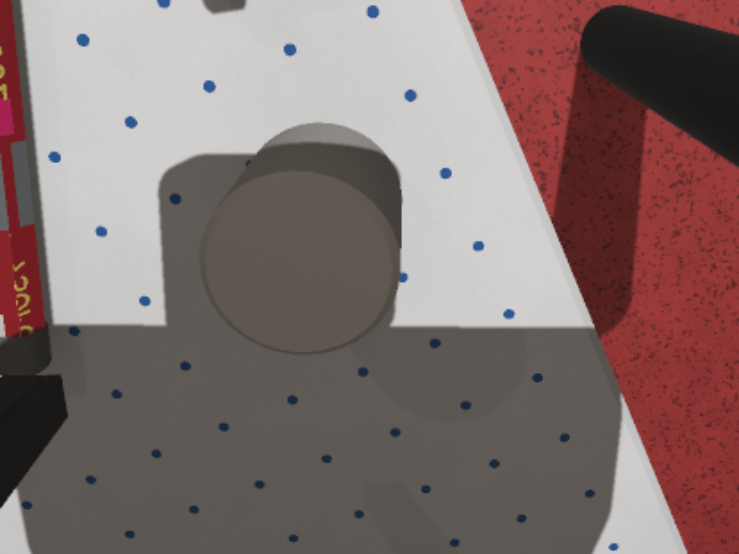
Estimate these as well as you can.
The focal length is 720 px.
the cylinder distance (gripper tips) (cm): 3
